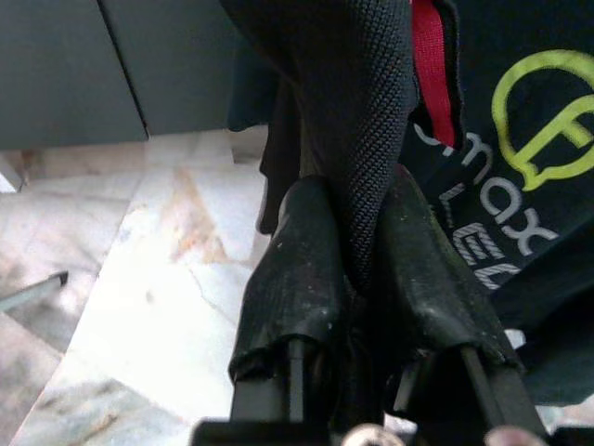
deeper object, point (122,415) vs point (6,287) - point (6,287)
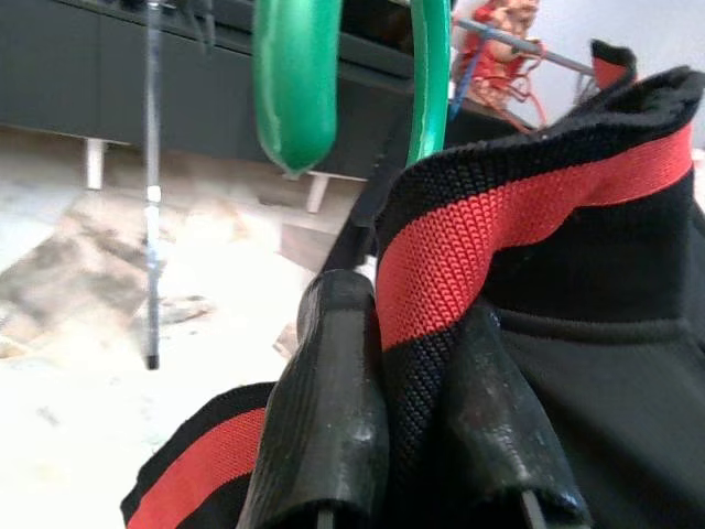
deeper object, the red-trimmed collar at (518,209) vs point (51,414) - point (51,414)
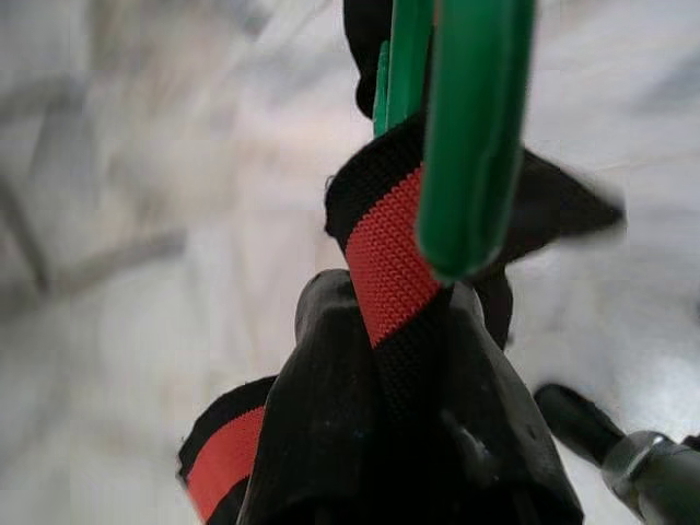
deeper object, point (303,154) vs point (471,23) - point (303,154)
